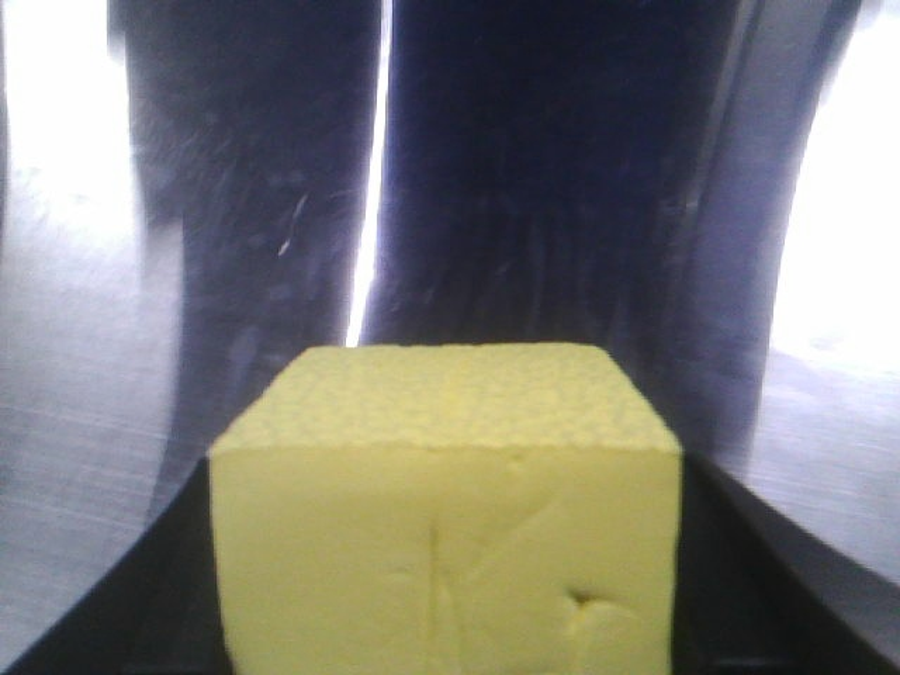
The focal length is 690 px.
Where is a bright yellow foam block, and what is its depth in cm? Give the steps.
Location: (432, 509)
Edges: (213, 509), (678, 509)
Apparent span = 678 − 213 = 465 px
Actual span ≈ 5.2 cm
Depth = focal length × actual span ÷ apparent span = 690 × 5.2 ÷ 465 = 7.7 cm
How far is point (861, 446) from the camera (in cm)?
21.3
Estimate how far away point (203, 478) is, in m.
0.10
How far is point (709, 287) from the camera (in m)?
0.24
